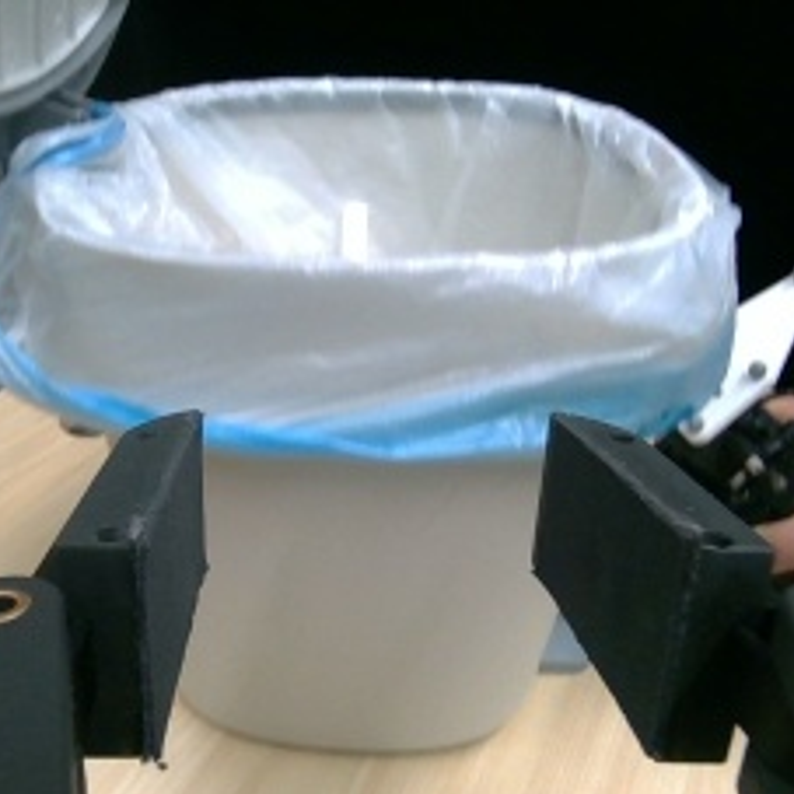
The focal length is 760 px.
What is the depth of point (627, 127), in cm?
27.9
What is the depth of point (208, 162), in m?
0.324
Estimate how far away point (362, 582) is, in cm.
26.7
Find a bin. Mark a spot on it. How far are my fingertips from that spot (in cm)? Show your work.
Where the fingertips would meet: at (372, 470), depth ≈ 11.4 cm
Bin: at (383, 267), depth ≈ 18.5 cm
Forward = object depth - fingertip depth = 18.5 - 11.4 = 7.1 cm
Right of the fingertips ≈ 0.9 cm
Down from the fingertips ≈ -4.5 cm
Total distance = sqrt(forward^2 + right^2 + down^2) = sqrt(7.1^2 + 0.9^2 + (-4.5)^2) = 8.5 cm
